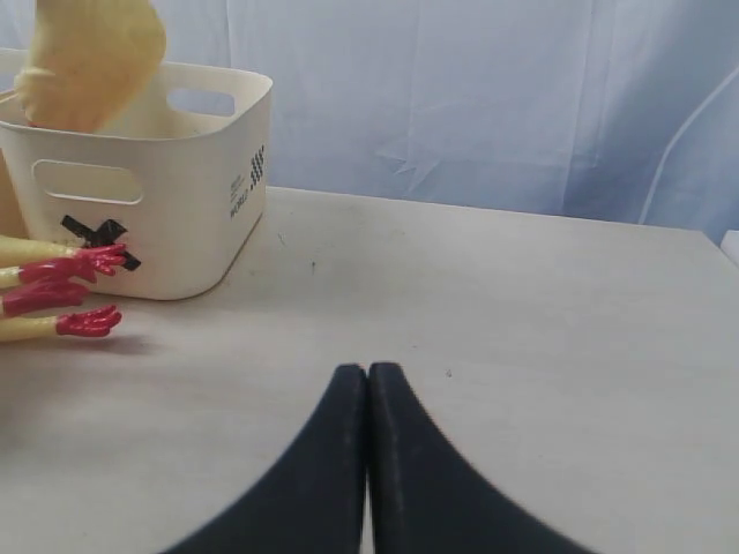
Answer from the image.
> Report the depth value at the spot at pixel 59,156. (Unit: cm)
40.8
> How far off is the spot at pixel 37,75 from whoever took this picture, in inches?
17.1
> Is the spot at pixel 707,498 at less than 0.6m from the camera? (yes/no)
Yes.
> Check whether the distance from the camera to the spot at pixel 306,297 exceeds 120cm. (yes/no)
No.
